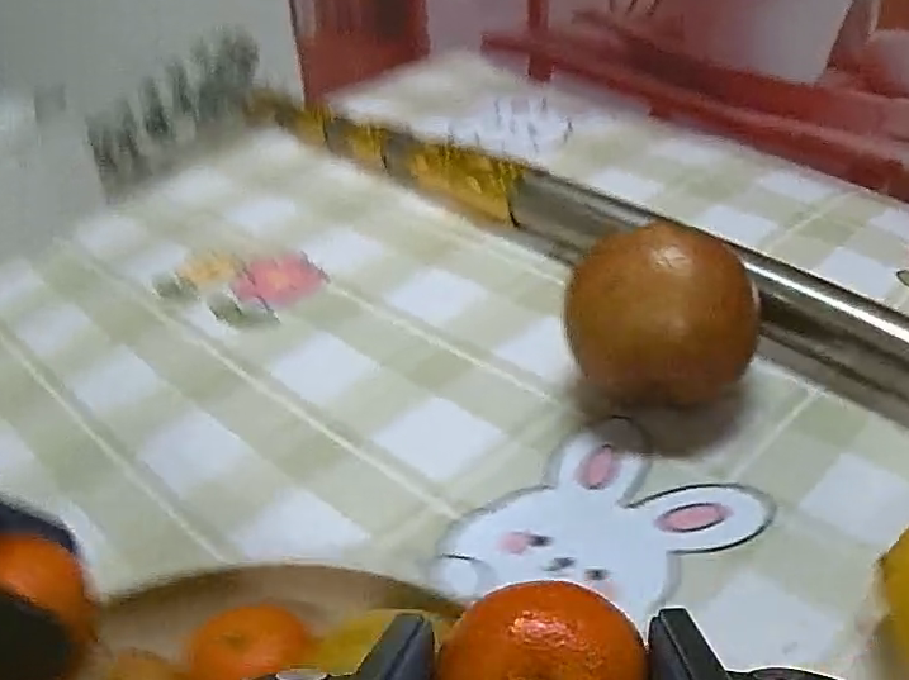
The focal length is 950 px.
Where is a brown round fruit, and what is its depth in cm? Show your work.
Location: (658, 308)
Opposite edges: (564, 308), (758, 319)
Size in the image = √((758 - 564)² + (319 - 308)²) = 194 px
Actual size ≈ 6.4 cm
Depth = focal length × actual size / size in the image = 950 × 6.4 / 194 = 31.3 cm
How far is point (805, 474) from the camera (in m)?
0.30
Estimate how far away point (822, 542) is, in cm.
28.0
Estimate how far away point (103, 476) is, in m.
0.32
